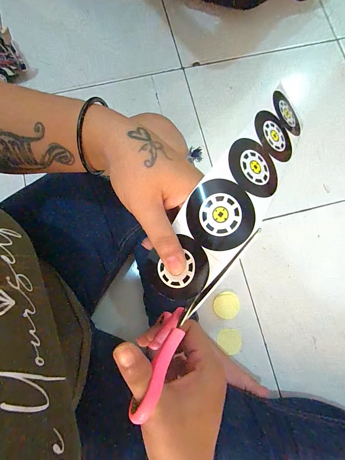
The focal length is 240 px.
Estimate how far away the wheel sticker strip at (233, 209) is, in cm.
18.8
